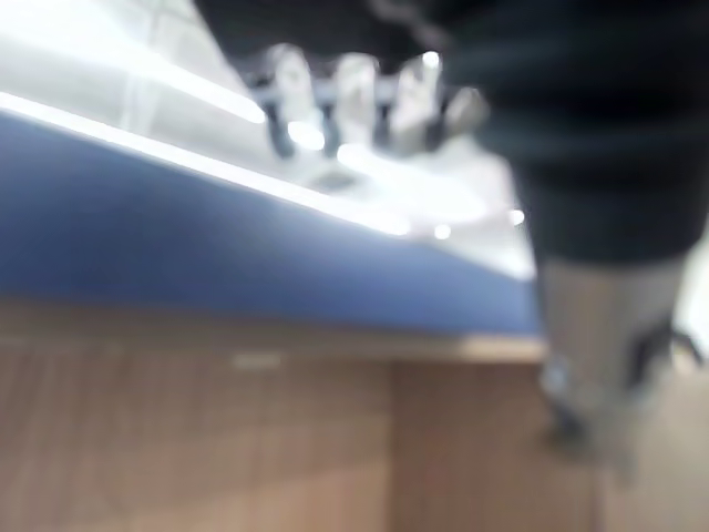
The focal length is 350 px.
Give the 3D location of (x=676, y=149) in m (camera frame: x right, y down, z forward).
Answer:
(0.056, -0.025, 0.062)

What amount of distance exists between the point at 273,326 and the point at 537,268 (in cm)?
10.3

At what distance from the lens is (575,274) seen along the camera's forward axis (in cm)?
9.3

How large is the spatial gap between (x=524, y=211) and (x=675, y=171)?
29 mm

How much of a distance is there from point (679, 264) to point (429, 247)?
0.464 ft

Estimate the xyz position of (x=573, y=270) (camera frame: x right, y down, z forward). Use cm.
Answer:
(5.6, -0.4, 9.2)

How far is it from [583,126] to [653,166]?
1.7 centimetres

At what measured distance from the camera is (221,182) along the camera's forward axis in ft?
0.452

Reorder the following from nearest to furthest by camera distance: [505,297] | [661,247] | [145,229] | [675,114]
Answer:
1. [675,114]
2. [661,247]
3. [145,229]
4. [505,297]

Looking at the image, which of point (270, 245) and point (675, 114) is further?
point (270, 245)

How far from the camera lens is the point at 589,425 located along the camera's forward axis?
0.137 meters

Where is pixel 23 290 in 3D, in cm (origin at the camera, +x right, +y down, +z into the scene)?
(-9.6, 0.1, 9.8)

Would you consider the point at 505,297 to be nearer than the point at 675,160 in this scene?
No

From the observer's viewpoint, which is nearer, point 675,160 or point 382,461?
point 675,160

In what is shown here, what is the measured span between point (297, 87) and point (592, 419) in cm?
16.1

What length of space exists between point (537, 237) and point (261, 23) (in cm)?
8.2

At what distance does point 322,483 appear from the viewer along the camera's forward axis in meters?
0.506

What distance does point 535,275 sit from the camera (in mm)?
102

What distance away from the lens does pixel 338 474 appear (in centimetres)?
52.2

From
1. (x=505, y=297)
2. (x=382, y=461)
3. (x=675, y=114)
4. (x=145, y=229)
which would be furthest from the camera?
(x=382, y=461)

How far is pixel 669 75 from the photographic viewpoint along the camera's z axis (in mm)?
53

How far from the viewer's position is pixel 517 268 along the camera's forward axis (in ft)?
1.073

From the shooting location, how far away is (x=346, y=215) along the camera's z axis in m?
0.180
